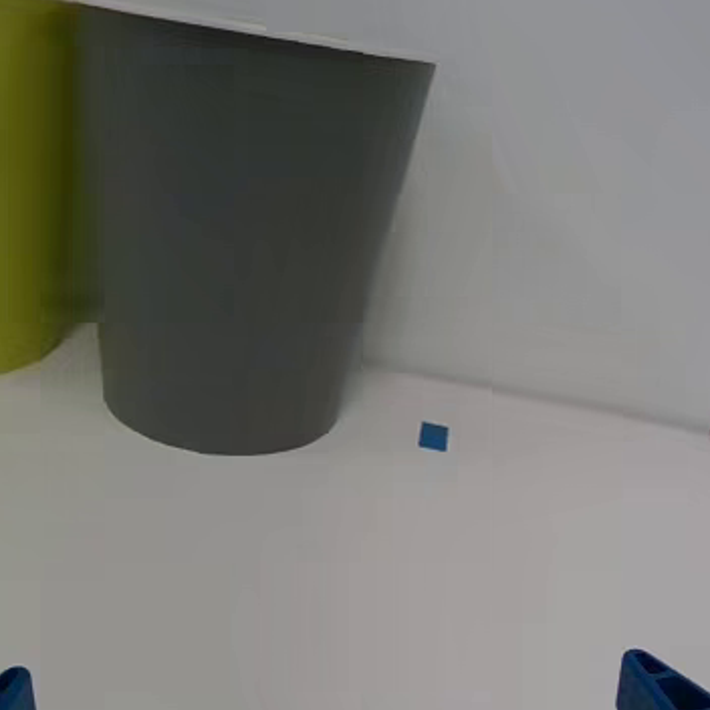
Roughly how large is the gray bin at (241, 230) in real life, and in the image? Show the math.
Real size ≈ 22.4 cm
Edge pixels: (188, 447), (257, 37)
Size in the image = √((257 - 188)² + (447 - 37)²) = 416 px
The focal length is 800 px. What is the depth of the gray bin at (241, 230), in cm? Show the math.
Distance from the camera = focal length · real size / size in the image = 800 · 22.4 / 416 = 43.1 cm
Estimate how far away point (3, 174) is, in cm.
45.6
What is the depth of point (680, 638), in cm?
38.3
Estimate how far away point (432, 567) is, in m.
0.405
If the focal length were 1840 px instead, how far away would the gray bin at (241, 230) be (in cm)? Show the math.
Distance from the camera = focal length · real size / size in the image = 1840 · 22.4 / 416 = 99.1 cm
